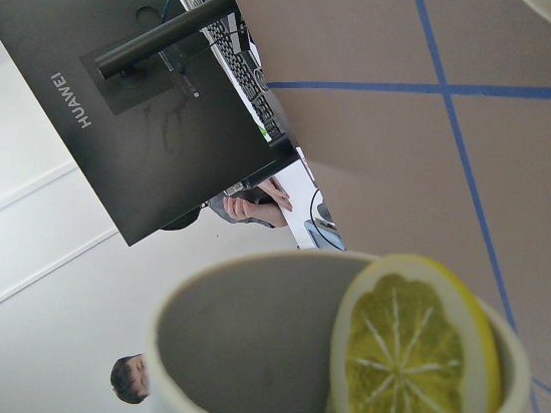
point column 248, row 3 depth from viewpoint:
69.4 cm.
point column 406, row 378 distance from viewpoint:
12.6 cm.
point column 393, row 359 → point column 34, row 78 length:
84.3 cm.
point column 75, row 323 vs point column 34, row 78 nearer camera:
Point column 34, row 78.
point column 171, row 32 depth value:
77.0 cm.
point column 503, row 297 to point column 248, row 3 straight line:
53.4 cm.
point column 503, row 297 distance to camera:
54.3 cm.
